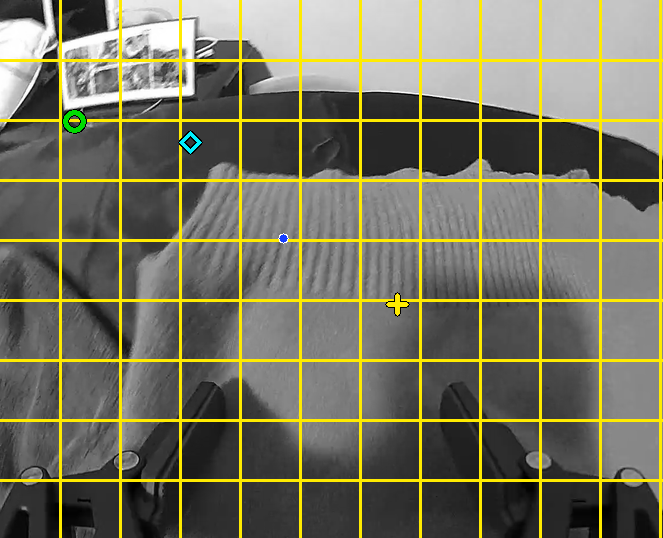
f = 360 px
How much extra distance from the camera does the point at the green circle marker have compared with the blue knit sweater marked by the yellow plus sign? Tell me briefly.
36.0 centimetres more distance.
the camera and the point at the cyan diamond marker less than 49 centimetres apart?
yes
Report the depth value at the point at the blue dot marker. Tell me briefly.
It's roughly 15.1 centimetres from the lens.
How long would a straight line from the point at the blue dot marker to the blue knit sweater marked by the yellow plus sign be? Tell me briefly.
About 5.5 centimetres.
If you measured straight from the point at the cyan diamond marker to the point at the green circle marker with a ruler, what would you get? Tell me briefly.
I get 51.3 centimetres.
